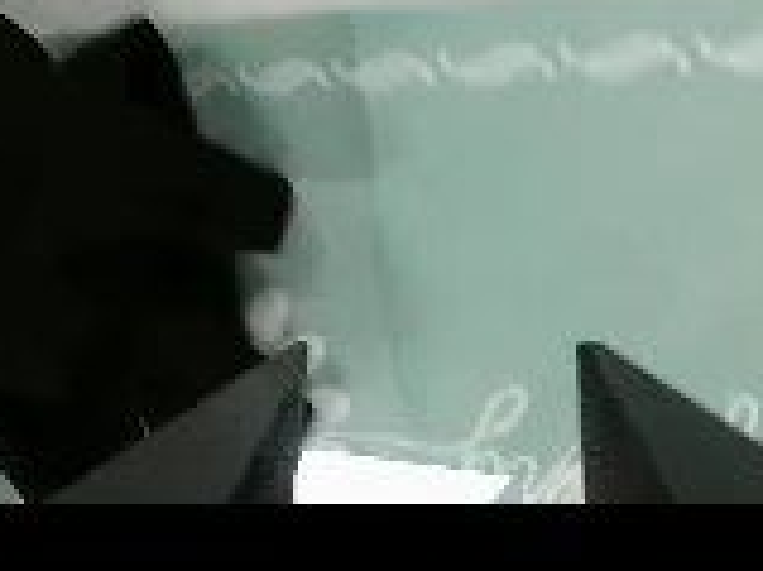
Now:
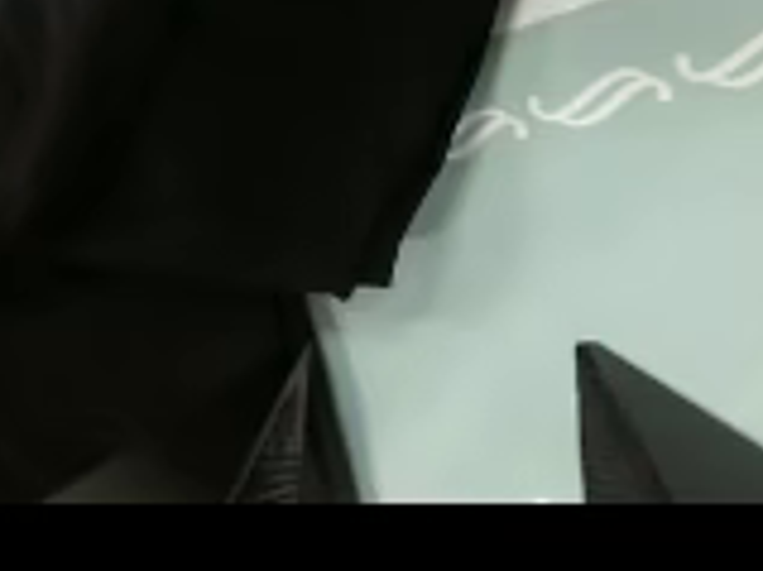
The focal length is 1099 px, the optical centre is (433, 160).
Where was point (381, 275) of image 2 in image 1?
moved
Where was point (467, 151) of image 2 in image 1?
moved
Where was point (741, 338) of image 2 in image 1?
out of view
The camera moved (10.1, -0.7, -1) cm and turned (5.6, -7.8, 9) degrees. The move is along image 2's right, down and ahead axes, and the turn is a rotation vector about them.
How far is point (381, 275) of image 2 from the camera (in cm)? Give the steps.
In image 1: it moved, so can't triangulate
Depth by eye ≈ 26.4 cm
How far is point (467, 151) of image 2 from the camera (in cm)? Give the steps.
In image 1: it moved, so can't triangulate
Depth by eye ≈ 25.5 cm
